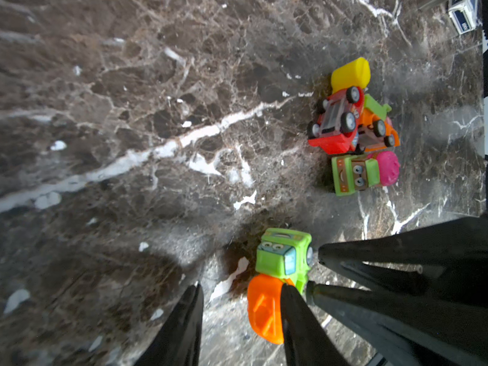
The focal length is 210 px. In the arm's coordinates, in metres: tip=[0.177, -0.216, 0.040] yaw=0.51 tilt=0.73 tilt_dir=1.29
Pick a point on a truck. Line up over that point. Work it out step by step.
Truck: at (283, 257)
Spot straight below the gripper: (214, 270)
Offset right in the image ≈ 0.024 m
Offset up in the image ≈ 0.012 m
Image right, in the arm's axes = (cos(yaw), sin(yaw)) = (cos(0.51), sin(0.51)) = (0.873, 0.488)
Image up, in the arm's axes = (-sin(yaw), cos(yaw)) = (-0.488, 0.873)
Move = offset right × image right + offset up × image up = 0.024 × (0.873, 0.488) + 0.012 × (-0.488, 0.873) = (0.015, 0.022) m
Target = tip + move = (0.177, -0.216) + (0.015, 0.022) = (0.192, -0.194) m
Distance to move = √(0.015² + 0.022²) = 0.027 m
Already lined up (within 0.02 m)? 0.027 ≥ 0.02, so no
